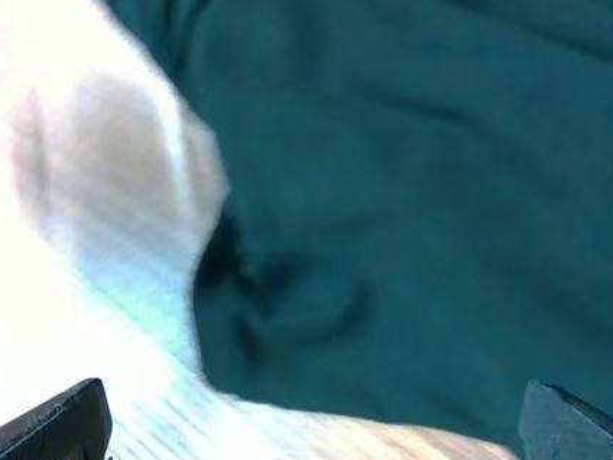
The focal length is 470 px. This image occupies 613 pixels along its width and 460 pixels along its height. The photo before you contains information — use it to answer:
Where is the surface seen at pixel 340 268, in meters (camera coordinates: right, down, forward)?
(0.017, 0.019, 0.236)

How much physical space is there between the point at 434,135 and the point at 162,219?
0.522ft

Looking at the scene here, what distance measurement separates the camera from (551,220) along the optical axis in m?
0.204

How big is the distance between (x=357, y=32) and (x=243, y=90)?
0.232ft

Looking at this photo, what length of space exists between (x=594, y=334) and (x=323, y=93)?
173mm

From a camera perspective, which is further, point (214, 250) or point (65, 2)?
point (65, 2)

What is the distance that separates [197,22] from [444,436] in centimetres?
26.4

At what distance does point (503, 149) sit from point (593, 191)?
0.139 feet

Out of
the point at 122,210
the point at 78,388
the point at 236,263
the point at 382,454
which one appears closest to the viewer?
the point at 78,388

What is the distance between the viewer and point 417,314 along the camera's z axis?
22.0 cm

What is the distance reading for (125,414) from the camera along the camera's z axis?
26.9 centimetres

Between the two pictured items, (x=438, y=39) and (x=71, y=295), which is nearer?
(x=438, y=39)

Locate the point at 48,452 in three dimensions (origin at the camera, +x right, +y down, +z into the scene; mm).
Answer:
(-41, 35, 75)

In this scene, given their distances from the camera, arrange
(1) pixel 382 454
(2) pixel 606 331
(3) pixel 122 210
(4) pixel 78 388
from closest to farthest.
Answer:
(4) pixel 78 388 < (2) pixel 606 331 < (1) pixel 382 454 < (3) pixel 122 210

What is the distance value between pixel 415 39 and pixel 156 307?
202 millimetres

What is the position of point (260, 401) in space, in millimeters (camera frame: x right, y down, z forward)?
(-23, 88, 241)

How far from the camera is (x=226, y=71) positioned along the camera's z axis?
0.273m

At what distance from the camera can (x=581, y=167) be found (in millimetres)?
202

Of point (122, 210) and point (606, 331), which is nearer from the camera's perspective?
point (606, 331)

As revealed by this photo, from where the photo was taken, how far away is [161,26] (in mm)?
292

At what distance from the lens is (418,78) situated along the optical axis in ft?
0.764

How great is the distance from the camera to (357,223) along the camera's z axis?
23.5cm

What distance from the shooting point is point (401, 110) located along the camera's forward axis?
0.768 ft
